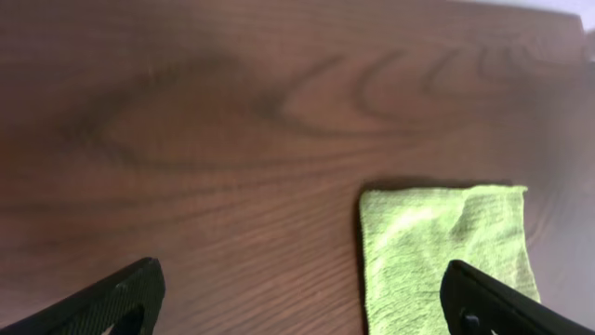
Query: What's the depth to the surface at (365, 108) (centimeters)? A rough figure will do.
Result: It's 27cm away.
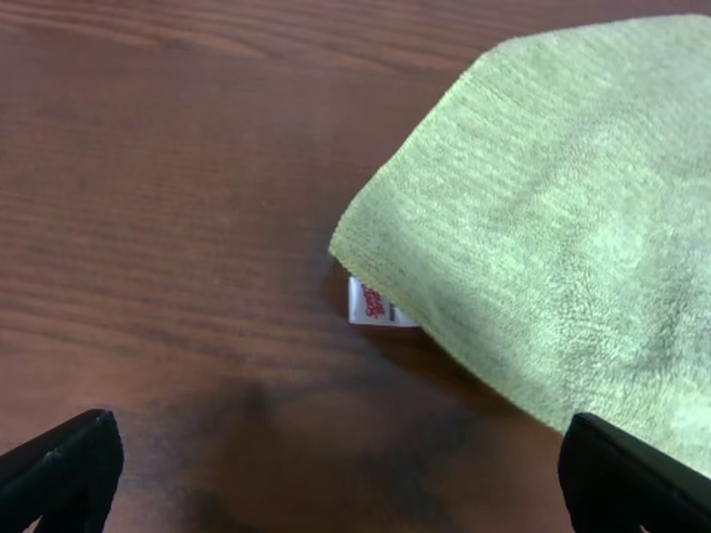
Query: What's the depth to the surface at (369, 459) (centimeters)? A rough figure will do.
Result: It's 17cm away.
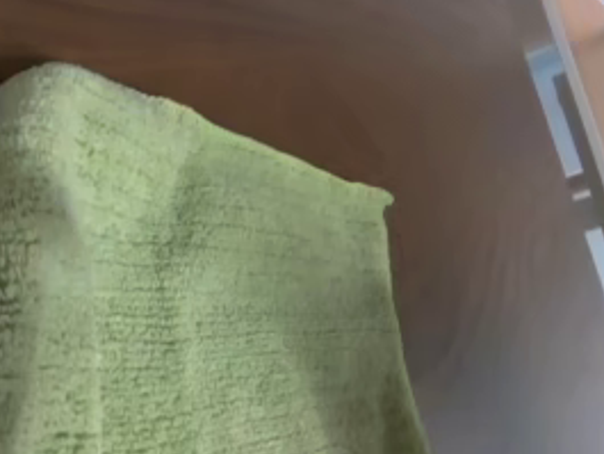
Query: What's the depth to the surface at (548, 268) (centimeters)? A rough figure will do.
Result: It's 70cm away.
